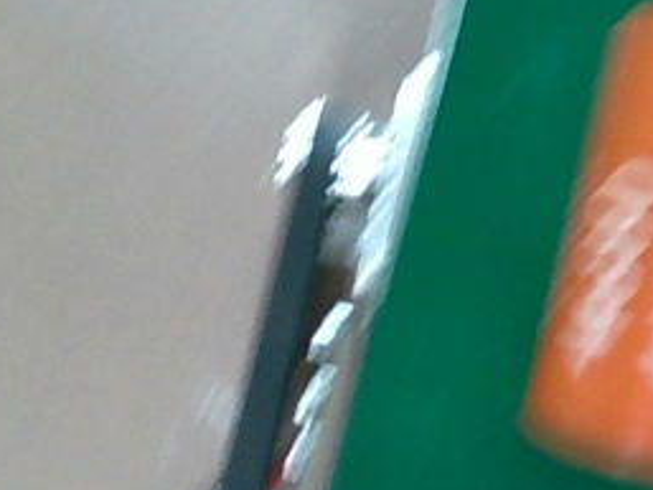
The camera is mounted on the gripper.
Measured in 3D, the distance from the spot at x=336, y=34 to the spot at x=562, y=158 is 9 cm.
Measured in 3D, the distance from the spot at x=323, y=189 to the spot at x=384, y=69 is 5 cm.
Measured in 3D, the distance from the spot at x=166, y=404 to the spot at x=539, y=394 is 12 cm.
